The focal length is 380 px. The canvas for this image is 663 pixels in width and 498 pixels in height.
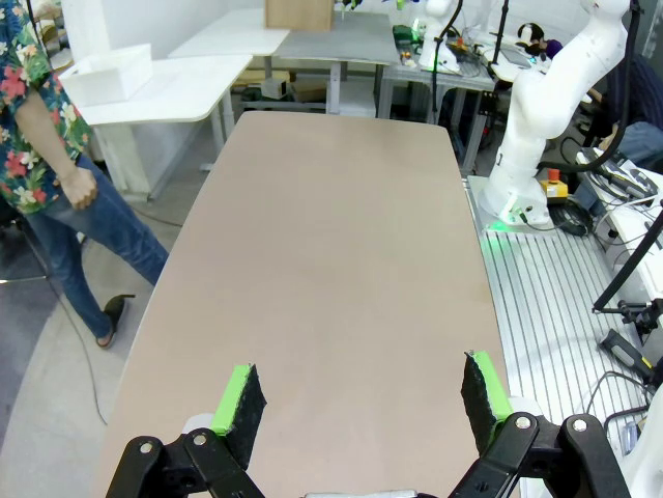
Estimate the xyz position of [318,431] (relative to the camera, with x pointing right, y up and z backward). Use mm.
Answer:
(-21, -240, -478)

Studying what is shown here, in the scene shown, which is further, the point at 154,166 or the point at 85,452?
the point at 154,166

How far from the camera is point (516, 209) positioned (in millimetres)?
947

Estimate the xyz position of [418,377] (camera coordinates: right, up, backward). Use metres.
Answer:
(0.127, -0.183, -0.538)

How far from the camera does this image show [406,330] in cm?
59.2

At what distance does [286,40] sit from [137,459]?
220.6cm

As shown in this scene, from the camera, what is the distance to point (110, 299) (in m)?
1.688

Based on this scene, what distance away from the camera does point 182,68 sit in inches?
53.89

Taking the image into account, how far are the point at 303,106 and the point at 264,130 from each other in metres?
1.510

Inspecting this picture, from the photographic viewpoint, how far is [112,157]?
1964mm

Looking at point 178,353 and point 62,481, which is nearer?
point 178,353

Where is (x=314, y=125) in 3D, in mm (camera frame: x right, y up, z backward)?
(-55, 368, -1014)

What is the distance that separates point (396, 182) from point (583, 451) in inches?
32.16

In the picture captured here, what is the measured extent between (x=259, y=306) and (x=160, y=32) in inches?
81.44

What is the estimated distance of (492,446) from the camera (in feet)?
0.256

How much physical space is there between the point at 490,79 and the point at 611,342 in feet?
5.432

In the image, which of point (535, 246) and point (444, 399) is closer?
point (444, 399)

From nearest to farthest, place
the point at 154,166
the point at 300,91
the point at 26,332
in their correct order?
the point at 26,332 < the point at 154,166 < the point at 300,91

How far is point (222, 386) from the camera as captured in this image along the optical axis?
1.684ft

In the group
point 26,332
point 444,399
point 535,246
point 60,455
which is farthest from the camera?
point 26,332

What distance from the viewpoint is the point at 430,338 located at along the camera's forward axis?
0.582 meters

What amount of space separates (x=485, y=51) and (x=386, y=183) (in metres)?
1.889

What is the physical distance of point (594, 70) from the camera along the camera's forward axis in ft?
1.995
